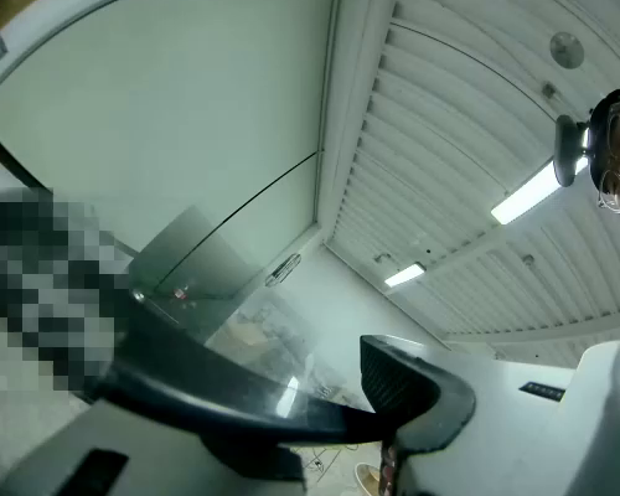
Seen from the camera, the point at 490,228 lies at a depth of 5 ft.
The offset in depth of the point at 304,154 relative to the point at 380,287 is -7 ft.
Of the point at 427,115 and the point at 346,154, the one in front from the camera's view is the point at 427,115.
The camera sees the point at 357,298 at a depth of 13 ft.
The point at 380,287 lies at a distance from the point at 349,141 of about 10 ft.
